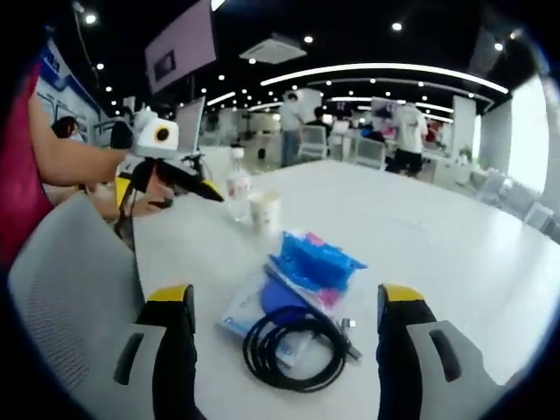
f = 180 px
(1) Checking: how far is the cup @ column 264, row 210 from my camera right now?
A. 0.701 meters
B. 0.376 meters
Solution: B. 0.376 meters
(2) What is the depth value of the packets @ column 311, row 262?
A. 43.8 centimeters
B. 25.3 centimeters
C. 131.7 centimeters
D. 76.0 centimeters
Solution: B. 25.3 centimeters
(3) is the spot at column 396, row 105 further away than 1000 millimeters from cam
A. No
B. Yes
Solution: B. Yes
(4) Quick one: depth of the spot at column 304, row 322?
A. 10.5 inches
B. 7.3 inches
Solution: B. 7.3 inches
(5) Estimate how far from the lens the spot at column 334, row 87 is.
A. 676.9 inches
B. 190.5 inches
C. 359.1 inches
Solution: B. 190.5 inches
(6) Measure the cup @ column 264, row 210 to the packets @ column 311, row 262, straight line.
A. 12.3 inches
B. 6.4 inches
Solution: B. 6.4 inches
